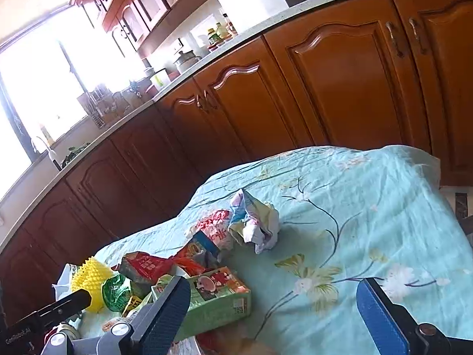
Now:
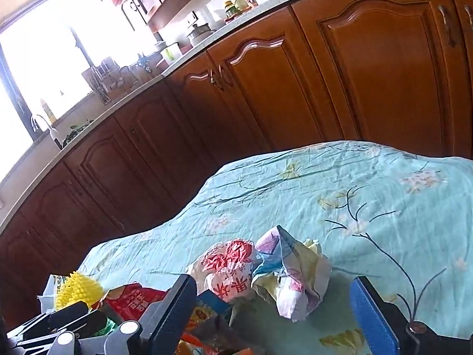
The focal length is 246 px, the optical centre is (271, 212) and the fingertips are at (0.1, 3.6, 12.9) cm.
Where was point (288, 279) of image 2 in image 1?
[250, 221]
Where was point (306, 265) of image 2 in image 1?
[263, 215]
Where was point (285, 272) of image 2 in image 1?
[248, 216]
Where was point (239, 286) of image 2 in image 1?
[220, 235]
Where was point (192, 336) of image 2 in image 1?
[189, 260]
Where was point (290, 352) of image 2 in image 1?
[256, 274]
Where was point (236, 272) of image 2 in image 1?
[218, 225]
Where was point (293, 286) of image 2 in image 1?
[252, 222]
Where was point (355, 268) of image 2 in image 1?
[299, 221]
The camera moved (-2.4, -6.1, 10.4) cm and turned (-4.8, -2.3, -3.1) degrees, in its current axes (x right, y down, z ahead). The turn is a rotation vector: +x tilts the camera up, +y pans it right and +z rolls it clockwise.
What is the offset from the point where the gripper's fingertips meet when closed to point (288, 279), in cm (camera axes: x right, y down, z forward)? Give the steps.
In image 1: (250, 221)
Lens distortion: small
Without the rotation = (250, 221) rotated by (4.8, 2.3, 3.1) degrees = (260, 200)
Parallax in y = 200 - 279 = -79 px
Pixels from centre = 200 - 212 = -12 px
Depth = (focal length * move down - pixels from centre * move ahead) / parallax = (246 * (-6.1) - (-12) * 10.4) / (-79) = (-1500.6 - (-124.8)) / (-79) = -1375.8 / (-79) = 17.4 cm
Right of the camera = (x - centre x) * depth / focal length = (288 - 271) * 17.4 / 246 = 1.2 cm
Down from the camera = (y - centre y) * depth / focal length = (279 - 212) * 17.4 / 246 = 4.7 cm
From the fingertips = (right, down, depth) - fingertips = (1.2, 4.7, 17.4) - (0.1, 3.6, 12.9) = (1.1, 1.1, 4.5) cm
Is that point where the fingertips would close? no
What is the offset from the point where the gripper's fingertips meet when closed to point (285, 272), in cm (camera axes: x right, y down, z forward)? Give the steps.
In image 1: (248, 216)
Lens distortion: small
Without the rotation = (248, 216) rotated by (4.8, 2.3, 3.1) degrees = (258, 194)
Parallax in y = 194 - 272 = -78 px
Pixels from centre = 194 - 212 = -18 px
Depth = (focal length * move down - pixels from centre * move ahead) / parallax = (246 * (-6.1) - (-18) * 10.4) / (-78) = (-1500.6 - (-187.2)) / (-78) = -1313.4 / (-78) = 16.8 cm
Right of the camera = (x - centre x) * depth / focal length = (285 - 271) * 16.8 / 246 = 1.0 cm
Down from the camera = (y - centre y) * depth / focal length = (272 - 212) * 16.8 / 246 = 4.1 cm
From the fingertips = (right, down, depth) - fingertips = (1.0, 4.1, 16.8) - (0.1, 3.6, 12.9) = (0.9, 0.5, 3.9) cm
Is that point where the fingertips would close? no
